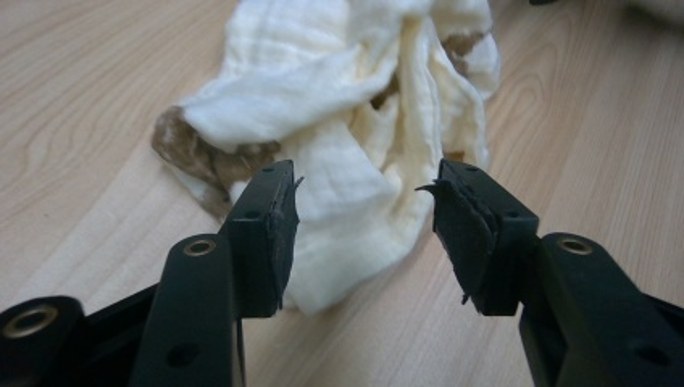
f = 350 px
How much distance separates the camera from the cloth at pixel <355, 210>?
0.139 m.
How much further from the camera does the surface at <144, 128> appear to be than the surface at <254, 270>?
0.083 m.
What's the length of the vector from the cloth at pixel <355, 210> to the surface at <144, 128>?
0.102 m.
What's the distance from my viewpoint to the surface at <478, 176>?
0.093 m.
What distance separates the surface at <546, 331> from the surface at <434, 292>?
0.080 m.
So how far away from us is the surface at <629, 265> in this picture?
0.167 m.
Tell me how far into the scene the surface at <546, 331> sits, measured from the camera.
0.066 m.
